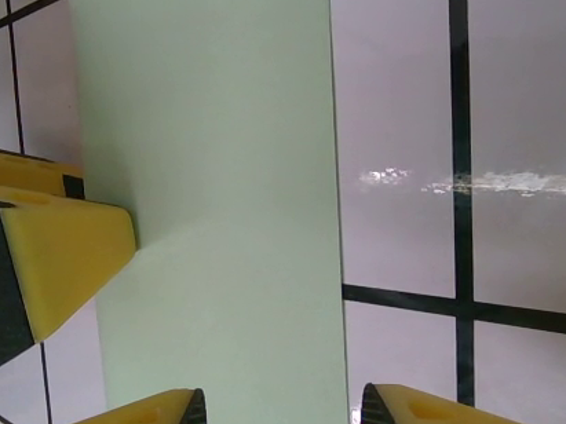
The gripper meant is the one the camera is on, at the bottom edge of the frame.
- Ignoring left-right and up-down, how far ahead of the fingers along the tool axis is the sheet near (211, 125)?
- I'd say 86mm.
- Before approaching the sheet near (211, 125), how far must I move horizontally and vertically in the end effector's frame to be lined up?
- It's 20mm to the left and 24mm up in the gripper's frame.
